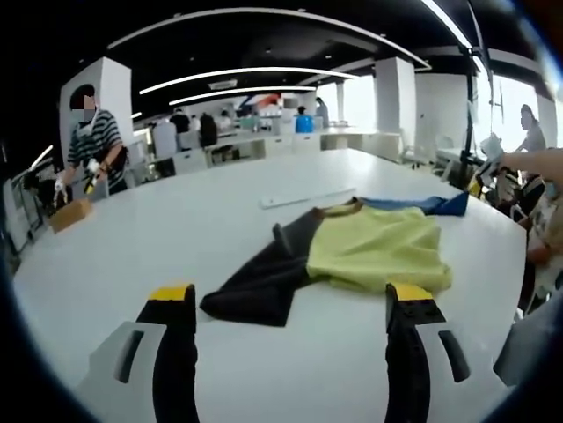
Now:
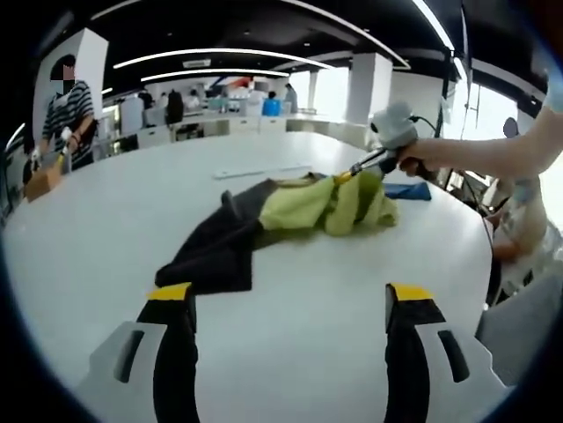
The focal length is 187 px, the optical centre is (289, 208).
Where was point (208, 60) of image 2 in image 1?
[234, 80]
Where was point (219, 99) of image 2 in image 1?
[250, 118]
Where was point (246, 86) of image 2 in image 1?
[275, 103]
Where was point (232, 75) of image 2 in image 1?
[260, 93]
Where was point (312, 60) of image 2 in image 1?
[336, 71]
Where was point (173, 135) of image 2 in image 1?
[209, 157]
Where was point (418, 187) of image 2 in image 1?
[454, 200]
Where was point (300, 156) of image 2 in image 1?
[342, 179]
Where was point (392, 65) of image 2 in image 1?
[414, 68]
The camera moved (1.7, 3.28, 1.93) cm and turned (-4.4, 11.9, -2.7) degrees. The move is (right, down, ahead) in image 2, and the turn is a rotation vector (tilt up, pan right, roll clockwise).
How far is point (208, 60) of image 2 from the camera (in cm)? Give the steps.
Same point in image 1: (234, 80)
Lens distortion: too large to triangulate
Depth by eye: about 370.8 cm
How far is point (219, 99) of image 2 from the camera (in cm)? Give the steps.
Same point in image 1: (250, 118)
Lens distortion: too large to triangulate
Depth by eye: about 455.5 cm
